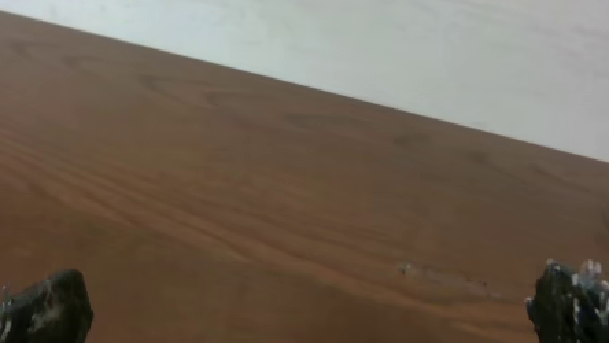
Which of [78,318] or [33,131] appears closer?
[78,318]

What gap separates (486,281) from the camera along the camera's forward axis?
36.1 cm

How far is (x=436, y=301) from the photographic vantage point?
336mm

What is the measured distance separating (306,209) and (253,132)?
141 millimetres

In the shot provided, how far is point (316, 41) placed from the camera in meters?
0.600

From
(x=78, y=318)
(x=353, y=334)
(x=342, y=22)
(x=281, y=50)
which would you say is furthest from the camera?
(x=281, y=50)

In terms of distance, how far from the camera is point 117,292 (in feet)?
0.976

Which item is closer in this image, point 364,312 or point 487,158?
point 364,312

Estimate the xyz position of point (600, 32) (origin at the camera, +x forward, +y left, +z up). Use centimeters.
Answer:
(51.2, -34.6, 16.3)

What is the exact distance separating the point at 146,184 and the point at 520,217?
36.1 centimetres

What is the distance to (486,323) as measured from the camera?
0.326 metres

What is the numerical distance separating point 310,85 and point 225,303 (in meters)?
0.396

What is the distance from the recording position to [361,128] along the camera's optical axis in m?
0.550

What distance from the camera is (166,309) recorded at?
29.4cm

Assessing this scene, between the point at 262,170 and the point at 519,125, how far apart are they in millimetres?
364

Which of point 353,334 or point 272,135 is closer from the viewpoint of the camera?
point 353,334

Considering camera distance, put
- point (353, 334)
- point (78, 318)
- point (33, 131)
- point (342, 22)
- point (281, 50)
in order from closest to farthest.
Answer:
point (78, 318)
point (353, 334)
point (33, 131)
point (342, 22)
point (281, 50)

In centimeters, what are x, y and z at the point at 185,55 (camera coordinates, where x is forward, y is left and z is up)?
(65.7, 17.8, 17.4)

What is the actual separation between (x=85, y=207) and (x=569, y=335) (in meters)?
0.356

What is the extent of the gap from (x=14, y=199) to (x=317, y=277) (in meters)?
0.249

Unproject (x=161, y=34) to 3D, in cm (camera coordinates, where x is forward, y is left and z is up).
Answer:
(65.0, 21.3, 20.3)

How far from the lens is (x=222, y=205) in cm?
38.9

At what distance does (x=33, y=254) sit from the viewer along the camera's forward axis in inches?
12.28
